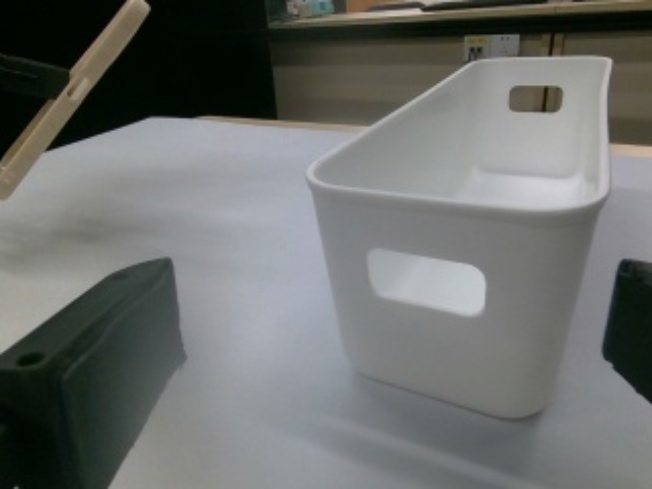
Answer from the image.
Looking at this photo, what's the depth of the cream phone case? Reply in plain English. The cream phone case has a depth from the camera of 30.1 cm.
Give your best guess for how wide the white bin is. Reply in plain English. The white bin measures 8.6 cm across.
Kindly provide the distance between the cream phone case at (51, 117) and the white bin at (469, 261). Reply in plain English. Straight-line distance, the cream phone case at (51, 117) to the white bin at (469, 261): 30.6 cm.
From where this photo was taken, how far away is the white bin? Reply in plain English. The white bin lies at roughly 13.6 cm from the camera.
